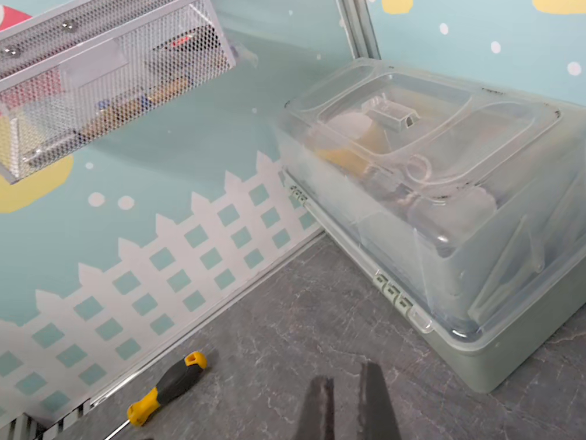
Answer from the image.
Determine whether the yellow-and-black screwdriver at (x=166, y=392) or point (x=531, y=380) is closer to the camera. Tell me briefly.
point (x=531, y=380)
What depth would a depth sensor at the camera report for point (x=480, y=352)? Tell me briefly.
33.0 centimetres from the camera.
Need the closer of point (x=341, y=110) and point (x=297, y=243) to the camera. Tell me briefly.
Looks like point (x=341, y=110).
